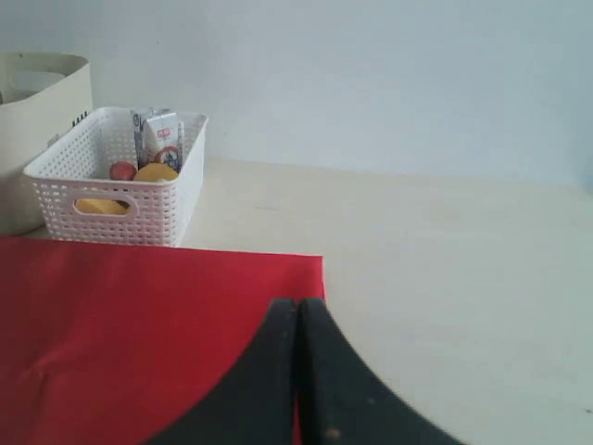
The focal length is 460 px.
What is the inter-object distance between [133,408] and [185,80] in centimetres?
46.6

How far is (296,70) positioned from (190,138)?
6.86 inches

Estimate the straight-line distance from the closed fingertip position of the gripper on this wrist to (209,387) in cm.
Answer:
24.5

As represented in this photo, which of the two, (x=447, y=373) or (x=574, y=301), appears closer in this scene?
(x=447, y=373)

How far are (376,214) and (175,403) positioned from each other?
1.139ft

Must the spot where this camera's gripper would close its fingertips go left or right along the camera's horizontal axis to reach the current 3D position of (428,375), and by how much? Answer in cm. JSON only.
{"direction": "right", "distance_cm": 10.7}

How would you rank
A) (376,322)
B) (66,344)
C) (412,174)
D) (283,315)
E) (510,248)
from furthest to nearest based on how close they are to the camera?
(412,174) → (510,248) → (376,322) → (66,344) → (283,315)

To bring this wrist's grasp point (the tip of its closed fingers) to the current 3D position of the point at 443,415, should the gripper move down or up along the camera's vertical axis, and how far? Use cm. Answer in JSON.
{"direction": "down", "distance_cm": 12.2}

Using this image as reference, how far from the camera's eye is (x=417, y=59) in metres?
0.617

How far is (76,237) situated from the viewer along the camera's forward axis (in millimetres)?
469

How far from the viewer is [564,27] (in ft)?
1.924

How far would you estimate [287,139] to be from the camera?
0.689 meters

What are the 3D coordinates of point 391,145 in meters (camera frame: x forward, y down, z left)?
(0.681, -0.088, -0.144)

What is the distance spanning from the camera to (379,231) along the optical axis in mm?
552

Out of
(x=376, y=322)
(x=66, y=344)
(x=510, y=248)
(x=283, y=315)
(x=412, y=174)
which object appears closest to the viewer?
(x=283, y=315)

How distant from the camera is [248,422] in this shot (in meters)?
0.066

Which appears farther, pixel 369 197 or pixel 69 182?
pixel 369 197

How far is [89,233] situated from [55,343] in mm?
134

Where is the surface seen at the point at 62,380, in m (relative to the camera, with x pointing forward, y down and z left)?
(0.332, 0.127, 0.168)

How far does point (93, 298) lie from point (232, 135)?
13.92 inches

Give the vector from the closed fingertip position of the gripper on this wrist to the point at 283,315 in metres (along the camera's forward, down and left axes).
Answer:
(-0.017, -0.007, 0.002)

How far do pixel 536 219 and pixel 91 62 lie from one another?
2.106ft

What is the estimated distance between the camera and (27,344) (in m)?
0.359

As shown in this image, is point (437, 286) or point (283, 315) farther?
point (437, 286)

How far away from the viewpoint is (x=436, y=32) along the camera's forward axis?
59.9 cm

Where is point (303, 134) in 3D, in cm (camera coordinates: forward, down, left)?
(68.3, -10.4, -1.2)

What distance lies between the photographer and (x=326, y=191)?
2.086ft
